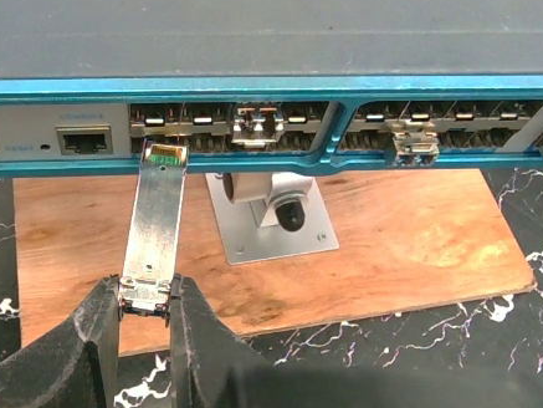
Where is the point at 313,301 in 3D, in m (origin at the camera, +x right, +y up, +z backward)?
(0.033, -0.080, -0.452)

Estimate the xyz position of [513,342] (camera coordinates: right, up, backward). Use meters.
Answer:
(0.201, -0.117, -0.491)

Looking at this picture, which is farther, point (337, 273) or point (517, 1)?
point (337, 273)

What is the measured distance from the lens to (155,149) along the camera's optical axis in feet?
0.521

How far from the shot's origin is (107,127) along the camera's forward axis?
0.154 m

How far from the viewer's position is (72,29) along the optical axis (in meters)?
0.145

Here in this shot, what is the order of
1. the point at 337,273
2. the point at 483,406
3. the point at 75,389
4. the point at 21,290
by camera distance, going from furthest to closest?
the point at 337,273 > the point at 21,290 > the point at 75,389 > the point at 483,406

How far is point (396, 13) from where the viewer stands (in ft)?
0.558

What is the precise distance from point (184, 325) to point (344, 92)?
0.082 m

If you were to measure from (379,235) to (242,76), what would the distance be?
1.214 feet

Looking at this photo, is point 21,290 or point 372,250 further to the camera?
point 372,250

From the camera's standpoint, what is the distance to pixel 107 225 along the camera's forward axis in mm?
439

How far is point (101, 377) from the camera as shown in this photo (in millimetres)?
90

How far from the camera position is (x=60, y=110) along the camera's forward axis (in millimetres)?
144

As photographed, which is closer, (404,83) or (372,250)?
(404,83)

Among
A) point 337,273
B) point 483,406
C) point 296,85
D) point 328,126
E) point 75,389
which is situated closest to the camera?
point 483,406

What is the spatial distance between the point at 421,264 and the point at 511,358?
103 mm

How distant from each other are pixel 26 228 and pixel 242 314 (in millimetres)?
192

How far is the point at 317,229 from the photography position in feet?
1.586

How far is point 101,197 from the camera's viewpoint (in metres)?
0.451

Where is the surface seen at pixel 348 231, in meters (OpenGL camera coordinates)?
(0.065, -0.025, -0.492)

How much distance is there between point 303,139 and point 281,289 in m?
0.285

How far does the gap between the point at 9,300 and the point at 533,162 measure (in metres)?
0.368
